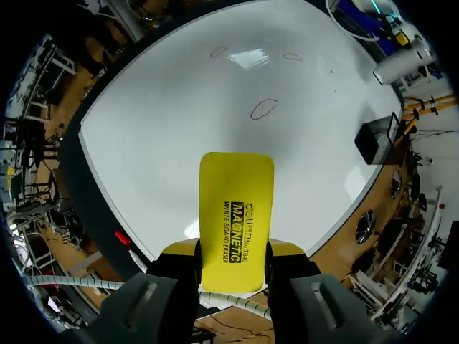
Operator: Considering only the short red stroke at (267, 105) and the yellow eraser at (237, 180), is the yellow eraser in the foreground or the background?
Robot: the foreground
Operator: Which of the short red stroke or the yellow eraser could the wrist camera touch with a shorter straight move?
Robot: the yellow eraser
